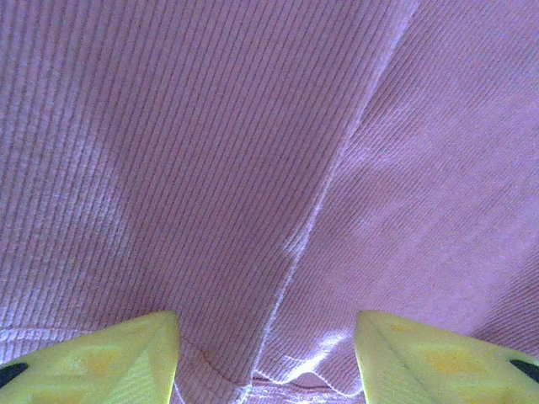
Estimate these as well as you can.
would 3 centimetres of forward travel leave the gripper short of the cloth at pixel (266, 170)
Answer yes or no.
no

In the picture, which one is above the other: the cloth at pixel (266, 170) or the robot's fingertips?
the cloth at pixel (266, 170)

